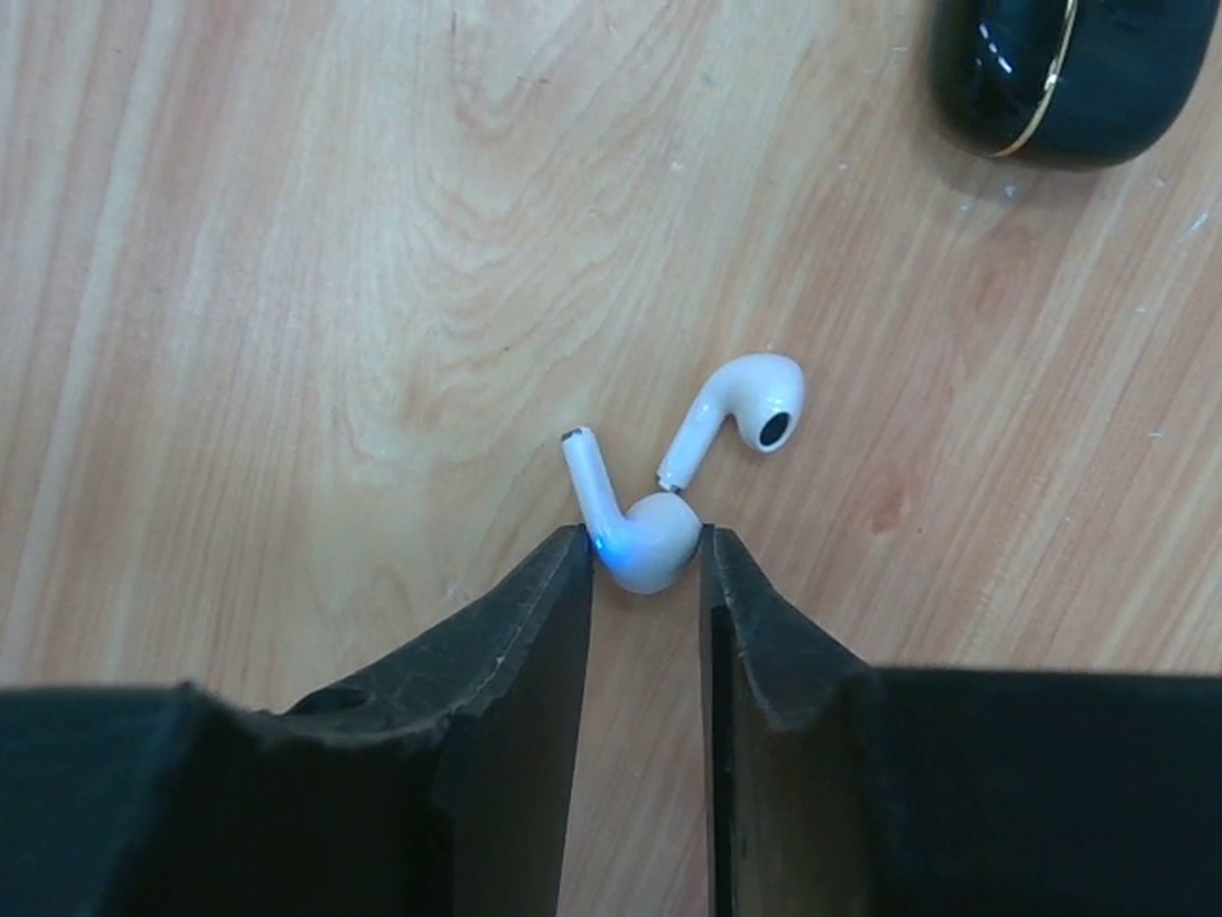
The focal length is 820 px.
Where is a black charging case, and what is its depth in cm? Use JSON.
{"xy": [1060, 75], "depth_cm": 12.4}
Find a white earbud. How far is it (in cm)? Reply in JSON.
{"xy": [751, 390], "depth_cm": 14.1}
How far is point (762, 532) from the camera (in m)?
0.157
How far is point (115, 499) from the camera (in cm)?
13.8
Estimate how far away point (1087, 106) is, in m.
0.127
